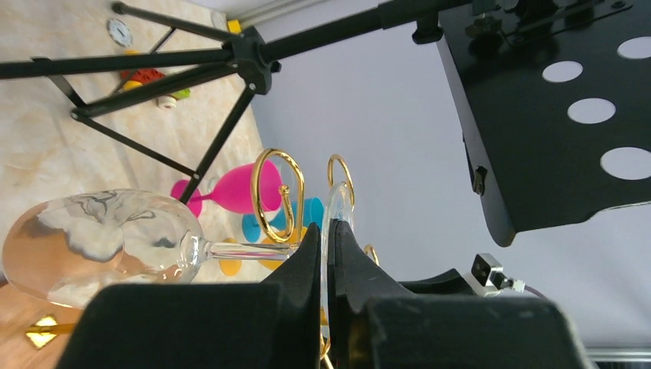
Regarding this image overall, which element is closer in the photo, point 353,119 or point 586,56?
point 586,56

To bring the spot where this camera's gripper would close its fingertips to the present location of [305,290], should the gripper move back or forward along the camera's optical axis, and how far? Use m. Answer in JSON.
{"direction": "back", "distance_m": 0.076}

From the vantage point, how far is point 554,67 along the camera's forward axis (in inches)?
9.01

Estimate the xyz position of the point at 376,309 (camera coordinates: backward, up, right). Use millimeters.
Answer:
(-35, -13, 5)

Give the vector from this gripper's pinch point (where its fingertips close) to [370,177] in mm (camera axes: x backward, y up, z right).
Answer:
(-753, 37, 107)

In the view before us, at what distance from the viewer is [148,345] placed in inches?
1.18

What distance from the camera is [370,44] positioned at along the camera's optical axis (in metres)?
0.800

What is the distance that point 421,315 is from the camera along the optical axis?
32 mm

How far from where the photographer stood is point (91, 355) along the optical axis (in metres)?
0.029

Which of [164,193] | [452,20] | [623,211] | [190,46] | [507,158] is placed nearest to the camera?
[507,158]

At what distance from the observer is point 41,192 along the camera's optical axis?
1.195ft

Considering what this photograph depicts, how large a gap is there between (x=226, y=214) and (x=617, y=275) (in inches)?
36.69

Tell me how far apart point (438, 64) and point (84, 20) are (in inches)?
26.62

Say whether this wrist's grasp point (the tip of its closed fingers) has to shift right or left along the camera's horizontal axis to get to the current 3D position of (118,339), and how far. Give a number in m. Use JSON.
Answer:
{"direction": "left", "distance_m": 0.020}

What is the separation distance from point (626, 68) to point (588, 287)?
83.9 centimetres

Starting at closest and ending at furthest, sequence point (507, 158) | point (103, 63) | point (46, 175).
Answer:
point (507, 158) → point (103, 63) → point (46, 175)

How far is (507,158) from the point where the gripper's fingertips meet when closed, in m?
0.121

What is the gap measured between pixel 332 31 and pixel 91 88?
13.93 inches

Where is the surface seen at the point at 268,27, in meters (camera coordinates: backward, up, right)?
(-0.846, 0.403, -0.161)

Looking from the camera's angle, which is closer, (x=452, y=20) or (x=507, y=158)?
(x=507, y=158)

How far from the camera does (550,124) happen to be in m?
0.201

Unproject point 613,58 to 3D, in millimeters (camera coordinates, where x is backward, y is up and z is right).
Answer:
(-213, 82, 184)

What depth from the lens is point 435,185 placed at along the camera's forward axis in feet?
2.816

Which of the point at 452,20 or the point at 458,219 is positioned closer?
the point at 452,20

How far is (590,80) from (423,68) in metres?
0.615

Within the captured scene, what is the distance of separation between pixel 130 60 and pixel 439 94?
0.680 meters

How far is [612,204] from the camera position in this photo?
0.517ft
